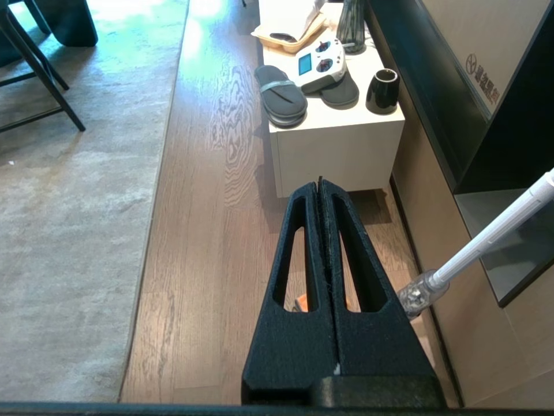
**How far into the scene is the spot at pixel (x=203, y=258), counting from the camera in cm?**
roughly 127 centimetres

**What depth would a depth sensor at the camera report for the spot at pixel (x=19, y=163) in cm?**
roughly 160 centimetres

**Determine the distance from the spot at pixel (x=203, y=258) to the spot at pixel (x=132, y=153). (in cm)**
roughly 63 centimetres

